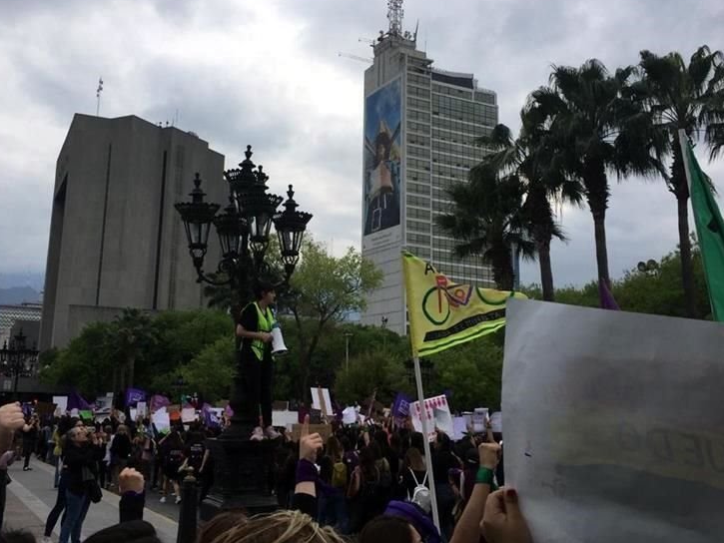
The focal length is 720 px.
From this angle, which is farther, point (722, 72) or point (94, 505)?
point (722, 72)

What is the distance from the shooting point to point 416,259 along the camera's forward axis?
6.04 metres

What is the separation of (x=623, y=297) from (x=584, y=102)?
15.2 m

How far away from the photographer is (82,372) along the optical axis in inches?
2710

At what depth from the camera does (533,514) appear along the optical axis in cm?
199

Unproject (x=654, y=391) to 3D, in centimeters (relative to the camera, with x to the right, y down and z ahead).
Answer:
(71, 29, 179)

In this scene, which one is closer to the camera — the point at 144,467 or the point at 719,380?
the point at 719,380

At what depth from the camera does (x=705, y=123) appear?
19605mm

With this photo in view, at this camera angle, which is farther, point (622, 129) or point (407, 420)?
point (622, 129)

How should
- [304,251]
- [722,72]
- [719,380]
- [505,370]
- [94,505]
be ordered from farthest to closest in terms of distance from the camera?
[304,251]
[722,72]
[94,505]
[505,370]
[719,380]

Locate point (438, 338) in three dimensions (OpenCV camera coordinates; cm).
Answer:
(61, 54, 577)

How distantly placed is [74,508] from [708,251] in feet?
26.7

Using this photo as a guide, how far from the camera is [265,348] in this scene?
26.5ft

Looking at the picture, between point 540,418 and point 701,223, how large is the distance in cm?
196

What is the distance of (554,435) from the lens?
1.95 m

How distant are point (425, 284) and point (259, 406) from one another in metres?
3.52

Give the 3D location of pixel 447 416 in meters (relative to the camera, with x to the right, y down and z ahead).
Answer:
(1.47, 2.51, 12.56)

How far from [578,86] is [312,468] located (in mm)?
19962

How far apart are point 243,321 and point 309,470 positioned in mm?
3933

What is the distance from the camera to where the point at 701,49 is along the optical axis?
19988mm

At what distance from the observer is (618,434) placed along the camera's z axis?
1833mm

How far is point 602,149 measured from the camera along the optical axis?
68.7ft

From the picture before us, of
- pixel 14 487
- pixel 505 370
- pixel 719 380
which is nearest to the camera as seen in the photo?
pixel 719 380
